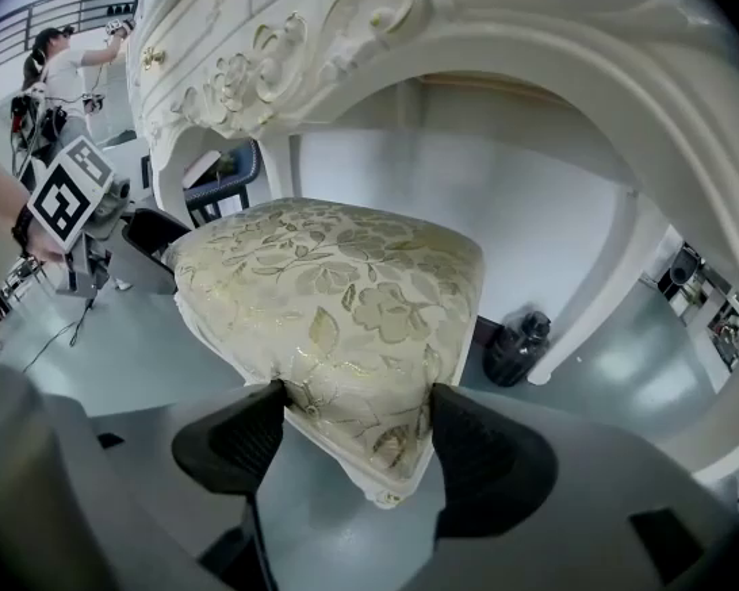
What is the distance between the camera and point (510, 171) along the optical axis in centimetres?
32.7

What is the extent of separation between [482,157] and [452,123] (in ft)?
0.30

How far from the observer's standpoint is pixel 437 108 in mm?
321

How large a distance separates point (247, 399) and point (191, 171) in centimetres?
80.1

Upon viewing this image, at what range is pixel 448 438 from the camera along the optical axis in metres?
0.07

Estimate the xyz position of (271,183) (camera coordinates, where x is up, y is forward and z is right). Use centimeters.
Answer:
(37.4, 57.8, -32.4)

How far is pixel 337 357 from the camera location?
84 mm

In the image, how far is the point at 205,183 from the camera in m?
0.49

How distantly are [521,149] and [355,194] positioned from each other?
1.415ft

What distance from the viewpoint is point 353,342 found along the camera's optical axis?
0.09 m

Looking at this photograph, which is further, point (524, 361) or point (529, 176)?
point (524, 361)

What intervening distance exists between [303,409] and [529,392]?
0.67 metres

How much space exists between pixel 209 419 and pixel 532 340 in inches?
22.13

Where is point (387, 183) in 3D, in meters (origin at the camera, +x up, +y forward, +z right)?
(0.292, 0.488, 0.051)

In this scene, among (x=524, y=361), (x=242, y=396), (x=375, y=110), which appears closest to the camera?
(x=242, y=396)

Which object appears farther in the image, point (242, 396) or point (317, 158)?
point (317, 158)

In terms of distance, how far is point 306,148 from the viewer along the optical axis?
1.767 feet

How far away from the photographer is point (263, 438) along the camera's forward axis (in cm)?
6.6

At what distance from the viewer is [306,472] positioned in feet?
1.17

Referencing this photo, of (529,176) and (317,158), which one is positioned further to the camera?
(317,158)

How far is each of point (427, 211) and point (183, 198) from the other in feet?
1.98

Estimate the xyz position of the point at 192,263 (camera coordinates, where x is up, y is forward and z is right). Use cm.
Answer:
(2.3, 12.0, -13.1)

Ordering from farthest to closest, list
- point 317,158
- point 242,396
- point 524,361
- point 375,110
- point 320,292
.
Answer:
point 317,158, point 524,361, point 375,110, point 320,292, point 242,396
